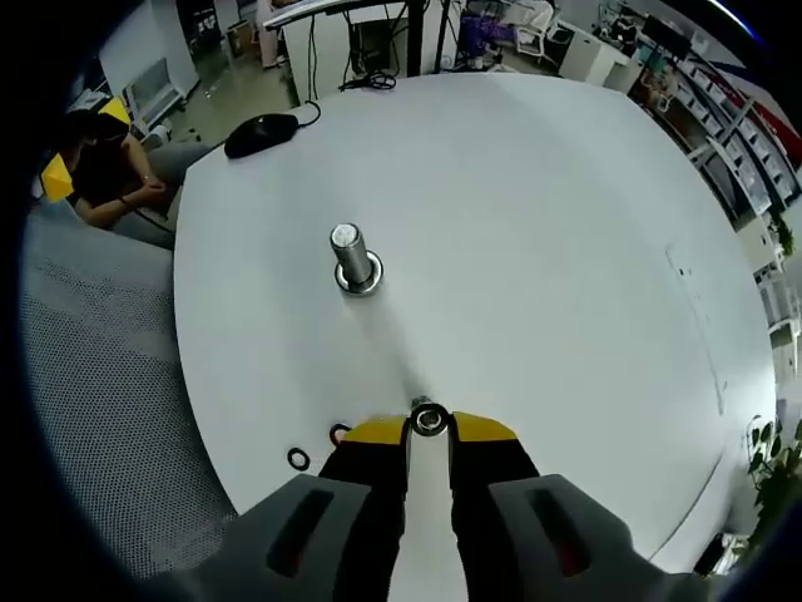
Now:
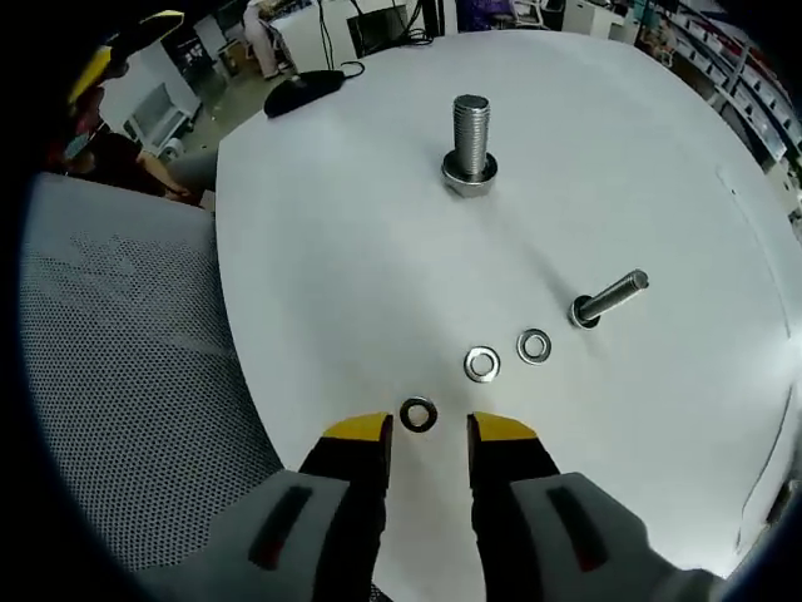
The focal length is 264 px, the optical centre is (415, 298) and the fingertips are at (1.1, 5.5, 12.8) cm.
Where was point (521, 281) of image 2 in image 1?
[385, 379]
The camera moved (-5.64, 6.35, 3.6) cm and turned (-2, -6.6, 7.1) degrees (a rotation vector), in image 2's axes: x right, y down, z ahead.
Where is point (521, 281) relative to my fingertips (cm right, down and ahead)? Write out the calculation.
In image 1: (385, 379)
Lens distortion: small
Without the rotation = (385, 379) rotated by (2, 6.6, -7.1) degrees = (425, 370)
Disparity in x = 425 - 521 = -96 px
Pixels from centre = 425 - 415 = 10 px
Depth = (focal length × move right - pixels from centre × move ahead) / disparity = (264 × (-5.64) - 10 × 3.6) / (-96) = (-1488.96 - 36) / (-96) = -1524.96 / (-96) = 15.9 cm
Right of the camera ≈ 6.8 cm
Down from the camera ≈ -1.1 cm
Offset = (right, down, depth) - fingertips = (6.8, -1.1, 15.9) - (1.1, 5.5, 12.8) = (5.7, -6.6, 3.1) cm
Between the fingers? no
